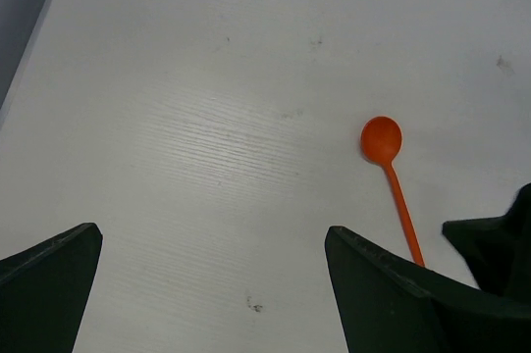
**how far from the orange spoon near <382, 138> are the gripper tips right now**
264mm

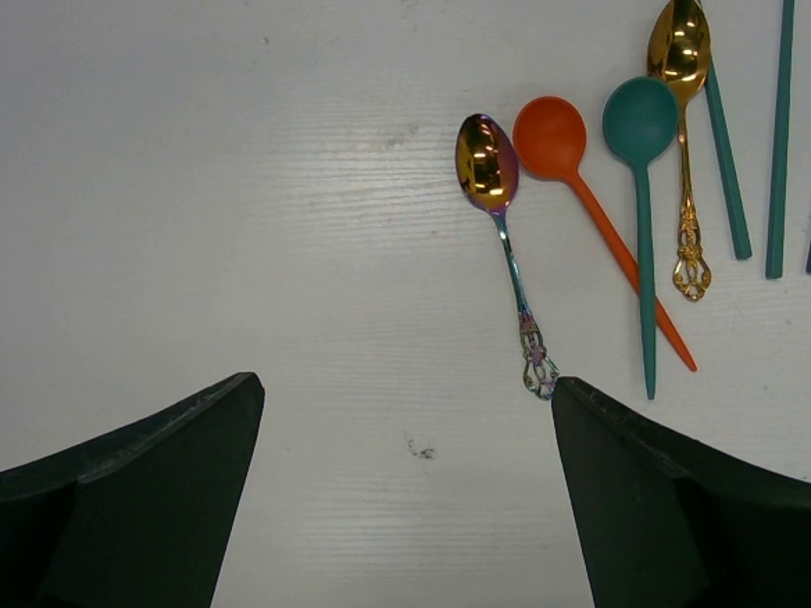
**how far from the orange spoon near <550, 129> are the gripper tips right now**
206mm

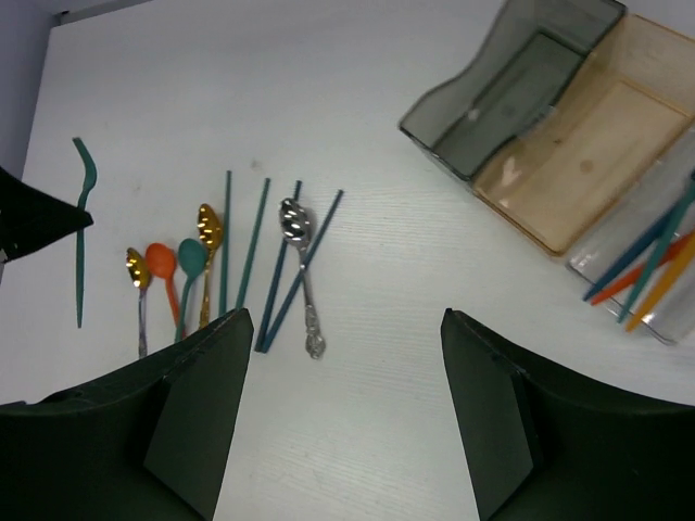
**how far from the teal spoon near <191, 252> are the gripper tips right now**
387mm

